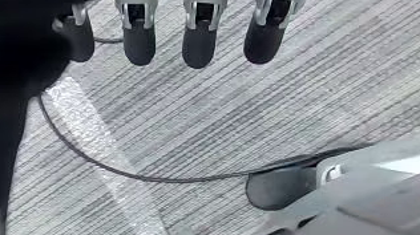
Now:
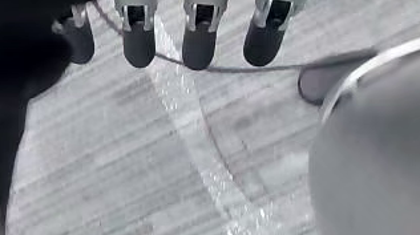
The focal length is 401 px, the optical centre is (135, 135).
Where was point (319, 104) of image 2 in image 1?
[268, 209]
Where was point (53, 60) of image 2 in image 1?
on the gripper
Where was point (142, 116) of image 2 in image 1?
[108, 231]
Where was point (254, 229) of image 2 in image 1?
out of view
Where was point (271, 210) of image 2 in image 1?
out of view
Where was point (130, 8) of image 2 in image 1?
on the gripper
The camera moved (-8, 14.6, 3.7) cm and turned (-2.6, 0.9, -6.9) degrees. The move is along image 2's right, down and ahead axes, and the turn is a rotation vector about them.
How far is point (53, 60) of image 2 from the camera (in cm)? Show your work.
Match in image 1: it moves with the camera, so can't triangulate
Depth ≈ 6.3 cm
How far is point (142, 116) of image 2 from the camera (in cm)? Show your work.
Match in image 1: (108, 231)
Lens distortion: small
Corrected for the turn = (108, 231) rotated by (2.6, -0.9, 6.9) degrees = (92, 208)
Shift in y = 208 − 116 = 92 px
Pixels from centre = 208 − 135 = 73 px
Depth = (focal length × move down − pixels from centre × move ahead) ÷ shift = (401 × 14.6 − 73 × 3.7) ÷ 92 = (5854.6 − 270.1) ÷ 92 = 5584.5 ÷ 92 = 60.7 cm
